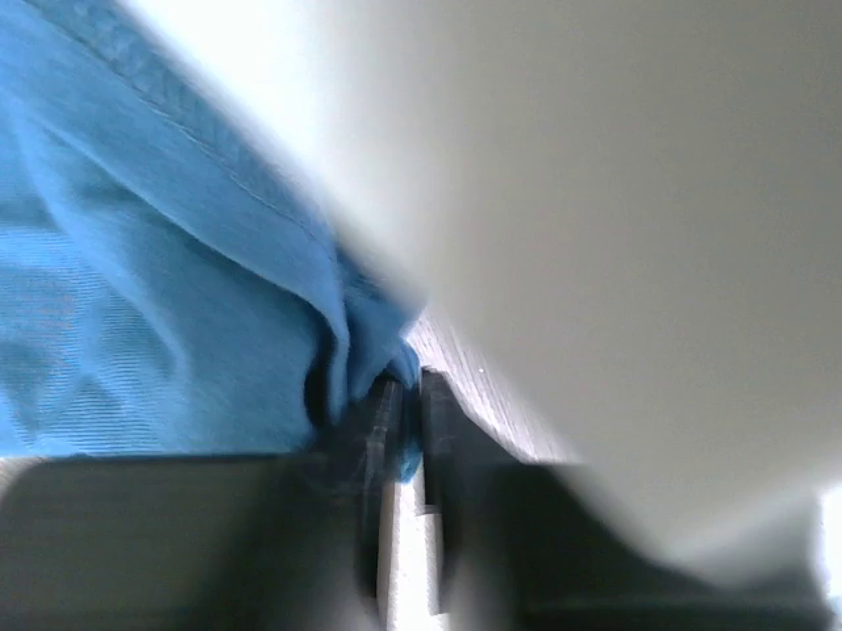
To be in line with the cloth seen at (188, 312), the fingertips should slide 2.2 inches to the left.
